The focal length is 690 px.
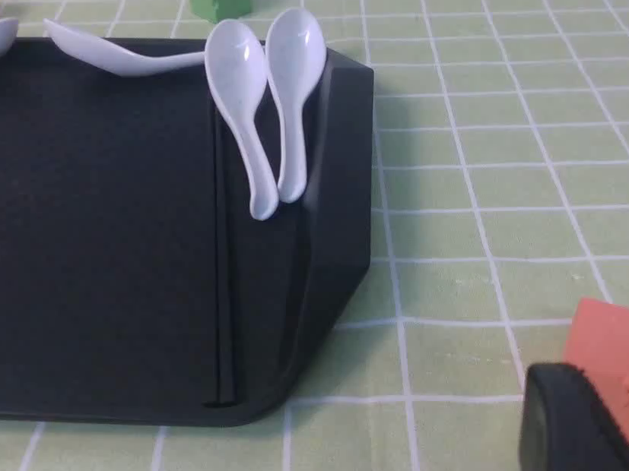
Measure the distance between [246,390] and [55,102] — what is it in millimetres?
257

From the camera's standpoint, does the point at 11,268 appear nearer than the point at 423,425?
No

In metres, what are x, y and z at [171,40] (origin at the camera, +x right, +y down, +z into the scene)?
(-0.100, -0.137, 0.487)

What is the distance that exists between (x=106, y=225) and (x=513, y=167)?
0.223 metres

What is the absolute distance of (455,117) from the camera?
0.425 meters

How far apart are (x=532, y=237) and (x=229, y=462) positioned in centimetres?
18.5

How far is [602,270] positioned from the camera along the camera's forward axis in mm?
325

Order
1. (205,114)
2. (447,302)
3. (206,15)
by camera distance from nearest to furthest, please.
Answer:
(447,302), (205,114), (206,15)

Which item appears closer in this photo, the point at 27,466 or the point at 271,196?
the point at 27,466

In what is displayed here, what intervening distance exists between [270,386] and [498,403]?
91 mm

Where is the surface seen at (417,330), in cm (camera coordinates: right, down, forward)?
(4.5, 4.1, 30.0)

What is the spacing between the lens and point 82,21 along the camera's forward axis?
537 mm

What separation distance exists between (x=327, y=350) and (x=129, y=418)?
0.084m

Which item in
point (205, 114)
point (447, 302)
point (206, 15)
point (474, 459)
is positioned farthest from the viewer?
point (206, 15)

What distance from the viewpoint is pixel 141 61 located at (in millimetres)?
439

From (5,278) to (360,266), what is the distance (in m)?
0.167

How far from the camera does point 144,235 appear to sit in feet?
1.134

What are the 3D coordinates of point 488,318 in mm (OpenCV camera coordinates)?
(77, 37, 304)

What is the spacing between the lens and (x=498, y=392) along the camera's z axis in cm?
27.5

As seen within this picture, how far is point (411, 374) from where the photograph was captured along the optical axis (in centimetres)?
28.3

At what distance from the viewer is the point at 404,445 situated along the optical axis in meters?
0.259

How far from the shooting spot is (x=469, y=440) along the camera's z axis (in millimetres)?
259

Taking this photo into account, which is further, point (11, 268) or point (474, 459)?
point (11, 268)
